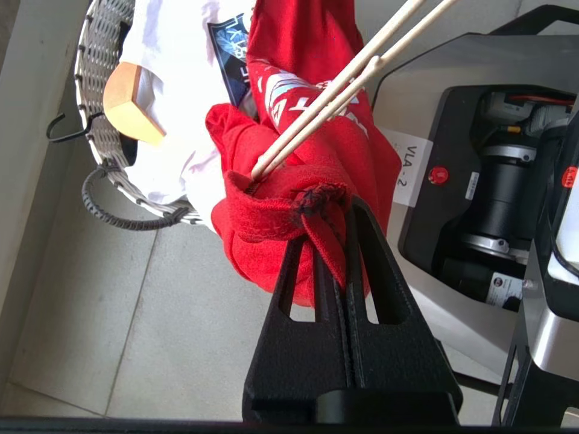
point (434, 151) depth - 0.565 m
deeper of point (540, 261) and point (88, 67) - point (88, 67)
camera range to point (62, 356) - 0.859 m
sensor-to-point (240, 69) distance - 0.482 m
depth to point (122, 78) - 0.512 m
